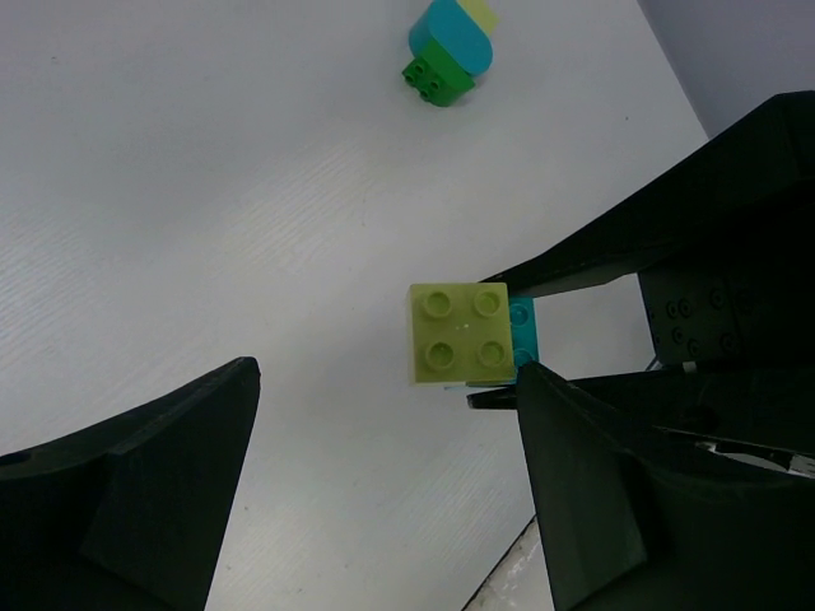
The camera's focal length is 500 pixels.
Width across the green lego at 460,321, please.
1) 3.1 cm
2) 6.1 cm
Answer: 1) 3.1 cm
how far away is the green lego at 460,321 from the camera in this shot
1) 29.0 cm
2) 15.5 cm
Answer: 2) 15.5 cm
